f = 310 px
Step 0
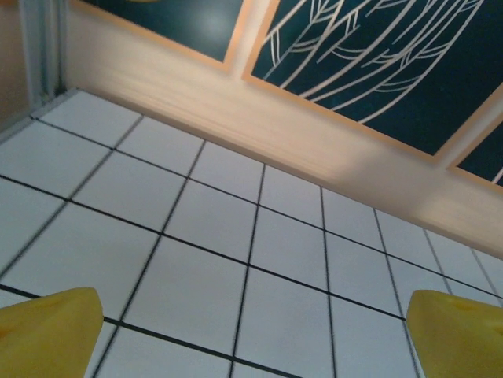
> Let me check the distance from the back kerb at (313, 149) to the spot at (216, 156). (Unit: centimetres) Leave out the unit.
15.6
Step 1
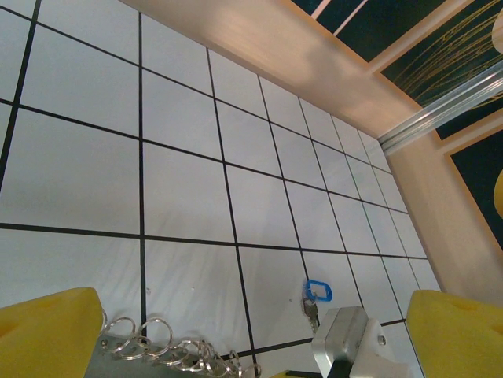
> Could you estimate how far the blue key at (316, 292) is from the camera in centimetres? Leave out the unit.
36.4
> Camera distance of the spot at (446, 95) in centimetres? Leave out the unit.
69.8
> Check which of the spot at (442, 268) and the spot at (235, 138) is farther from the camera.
spot at (442, 268)
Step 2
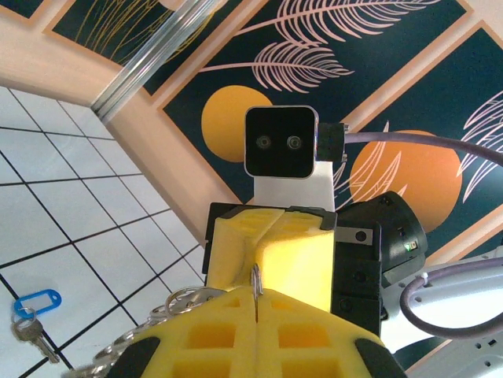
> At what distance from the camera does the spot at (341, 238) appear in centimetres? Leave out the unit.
18.4
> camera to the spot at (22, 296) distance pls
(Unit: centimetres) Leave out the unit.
30.2
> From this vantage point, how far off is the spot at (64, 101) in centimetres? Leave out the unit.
67.4
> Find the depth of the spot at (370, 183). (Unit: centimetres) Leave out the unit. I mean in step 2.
68.5
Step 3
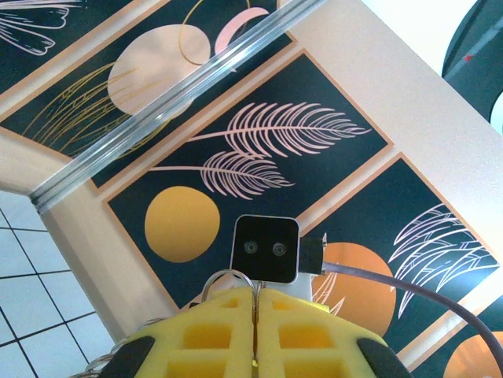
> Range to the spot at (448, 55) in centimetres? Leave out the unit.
218.0
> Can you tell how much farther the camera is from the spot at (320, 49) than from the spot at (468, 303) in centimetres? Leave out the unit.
12.4
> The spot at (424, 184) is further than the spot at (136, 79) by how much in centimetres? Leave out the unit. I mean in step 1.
40.5
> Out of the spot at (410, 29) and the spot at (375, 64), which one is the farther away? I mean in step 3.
spot at (410, 29)
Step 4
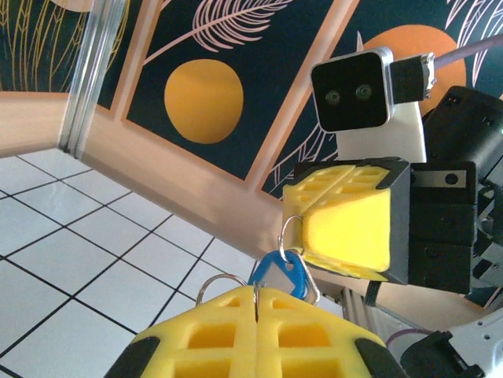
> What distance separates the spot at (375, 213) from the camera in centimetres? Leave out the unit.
12.3
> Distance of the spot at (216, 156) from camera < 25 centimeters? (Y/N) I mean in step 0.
N
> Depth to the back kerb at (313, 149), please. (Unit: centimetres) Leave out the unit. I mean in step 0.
49.7
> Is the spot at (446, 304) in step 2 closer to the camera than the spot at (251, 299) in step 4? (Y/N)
N
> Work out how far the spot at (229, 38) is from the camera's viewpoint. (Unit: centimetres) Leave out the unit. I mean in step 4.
62.1
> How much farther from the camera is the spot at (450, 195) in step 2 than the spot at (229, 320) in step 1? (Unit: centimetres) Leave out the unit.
38.1
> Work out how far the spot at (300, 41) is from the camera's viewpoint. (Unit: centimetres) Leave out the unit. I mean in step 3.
78.2
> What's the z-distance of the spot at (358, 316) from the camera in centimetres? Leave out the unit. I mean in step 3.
66.3
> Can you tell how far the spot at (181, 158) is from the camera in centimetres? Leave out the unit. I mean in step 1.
32.5
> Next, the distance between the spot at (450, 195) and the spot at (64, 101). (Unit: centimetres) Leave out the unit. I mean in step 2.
85.8
